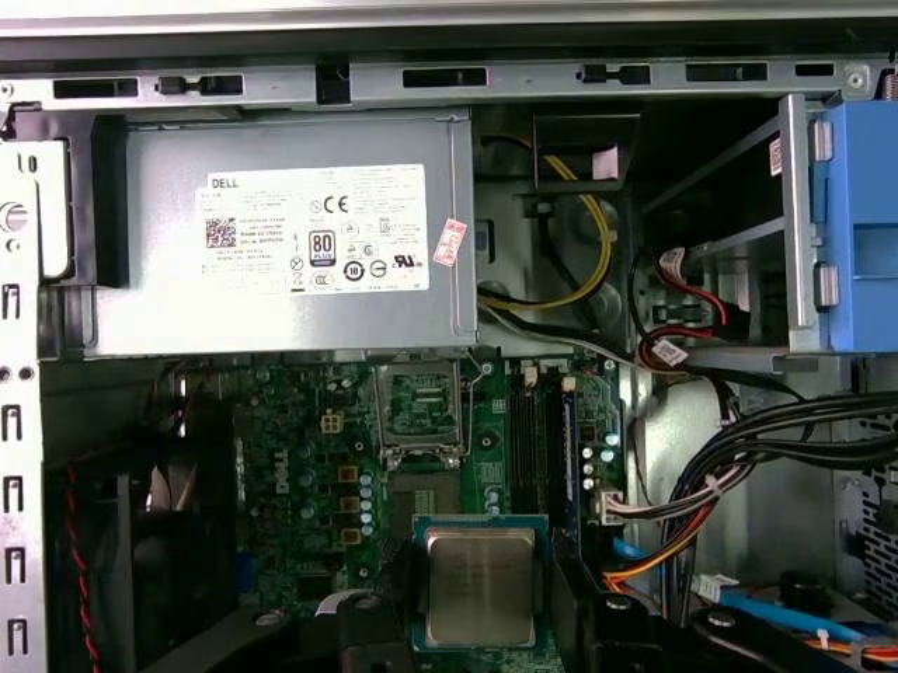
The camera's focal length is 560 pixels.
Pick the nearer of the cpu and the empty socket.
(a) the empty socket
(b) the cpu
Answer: b
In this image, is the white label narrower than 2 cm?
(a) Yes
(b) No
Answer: b
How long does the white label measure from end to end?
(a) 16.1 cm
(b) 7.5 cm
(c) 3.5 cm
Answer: b
